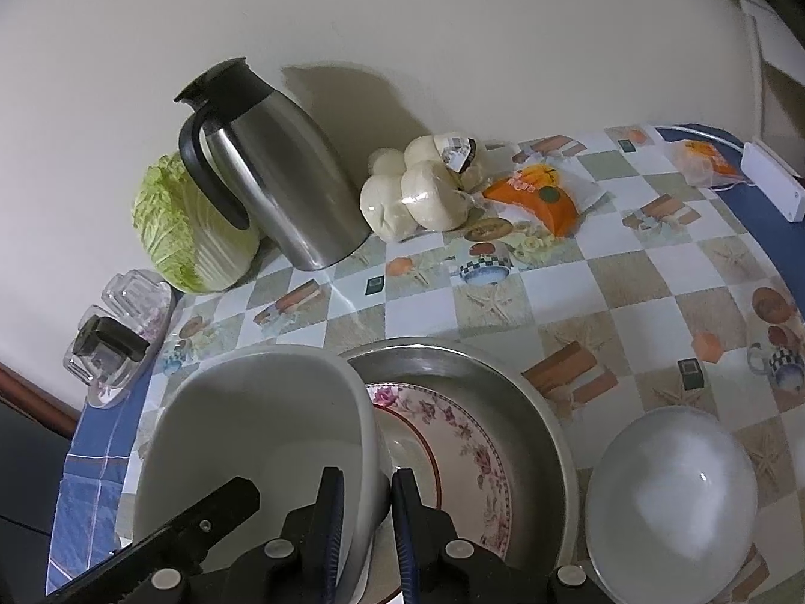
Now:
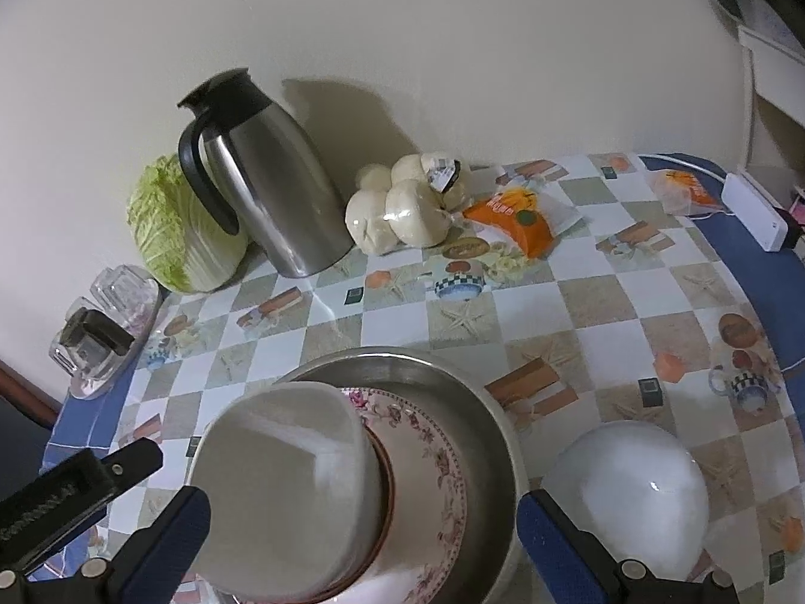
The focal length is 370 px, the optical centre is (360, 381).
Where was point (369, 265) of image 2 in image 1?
[388, 252]
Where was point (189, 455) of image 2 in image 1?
hidden
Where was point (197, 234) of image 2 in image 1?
[206, 232]
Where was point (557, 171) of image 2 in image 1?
[574, 146]
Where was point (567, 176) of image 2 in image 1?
[585, 151]
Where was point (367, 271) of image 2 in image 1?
[387, 259]
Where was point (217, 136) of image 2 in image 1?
[219, 129]
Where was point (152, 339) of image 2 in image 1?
[167, 342]
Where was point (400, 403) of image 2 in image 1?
[434, 397]
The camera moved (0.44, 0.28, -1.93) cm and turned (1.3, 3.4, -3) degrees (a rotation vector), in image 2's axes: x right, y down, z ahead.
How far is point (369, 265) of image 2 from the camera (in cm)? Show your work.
Same point in image 1: (388, 252)
Lens distortion: small
Without the rotation = (388, 252) rotated by (-1.3, -3.4, 3) degrees = (372, 263)
Parallax in x = 372 - 369 = 3 px, too small to triangulate
Depth ~ 42.0 cm
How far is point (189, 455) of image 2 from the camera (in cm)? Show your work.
Same point in image 1: hidden, so can't triangulate
Depth ~ 37.0 cm
